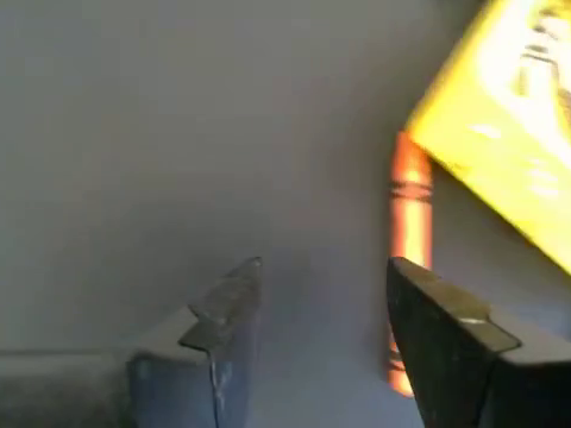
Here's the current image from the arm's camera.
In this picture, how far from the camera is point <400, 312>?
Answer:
about 8.9 cm
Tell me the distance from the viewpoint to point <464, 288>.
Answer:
about 15.3 cm
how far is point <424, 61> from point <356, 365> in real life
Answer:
about 12.1 cm
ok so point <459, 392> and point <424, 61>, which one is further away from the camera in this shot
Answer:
point <424, 61>
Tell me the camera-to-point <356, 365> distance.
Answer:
about 13.9 cm
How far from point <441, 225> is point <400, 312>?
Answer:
about 7.4 cm
